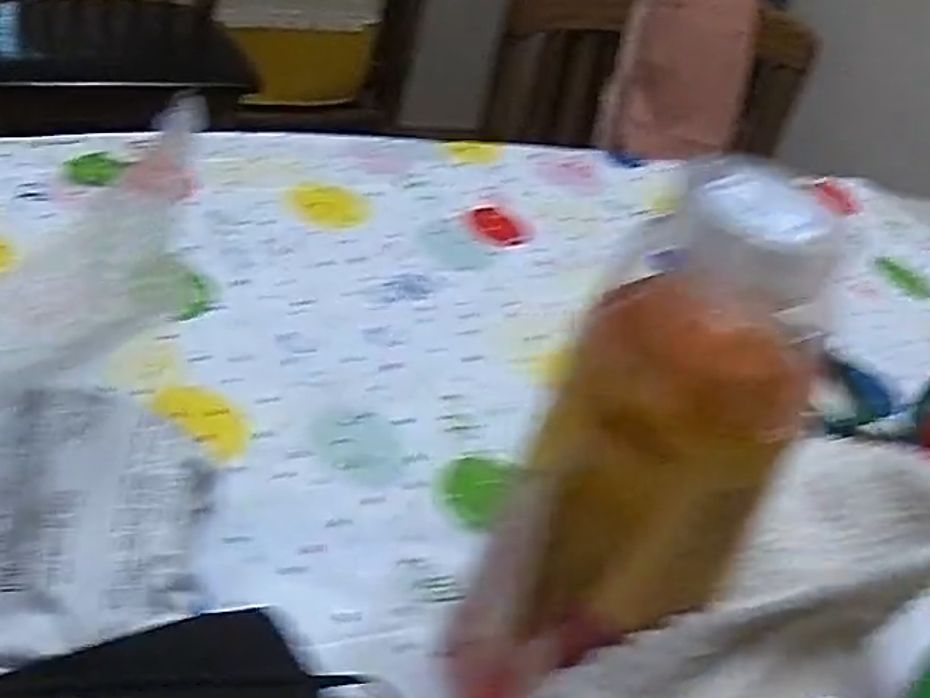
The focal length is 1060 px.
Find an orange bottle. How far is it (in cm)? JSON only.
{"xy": [670, 426], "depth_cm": 23.7}
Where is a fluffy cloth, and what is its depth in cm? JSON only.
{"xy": [677, 87], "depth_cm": 114.0}
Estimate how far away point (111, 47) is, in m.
1.405
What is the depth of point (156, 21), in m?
1.518
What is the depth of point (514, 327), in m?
0.496
